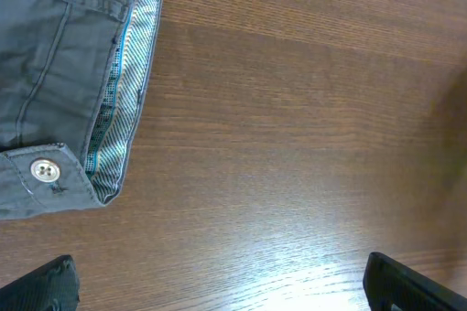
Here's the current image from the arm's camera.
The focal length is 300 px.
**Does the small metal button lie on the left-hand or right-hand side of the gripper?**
Left.

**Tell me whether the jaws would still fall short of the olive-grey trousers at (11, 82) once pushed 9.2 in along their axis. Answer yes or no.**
No.

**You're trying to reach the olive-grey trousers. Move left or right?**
Left.

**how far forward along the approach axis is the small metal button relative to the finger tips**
Approximately 3.0 in.

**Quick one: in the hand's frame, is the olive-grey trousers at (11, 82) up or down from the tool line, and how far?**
Up: 1.6 in.

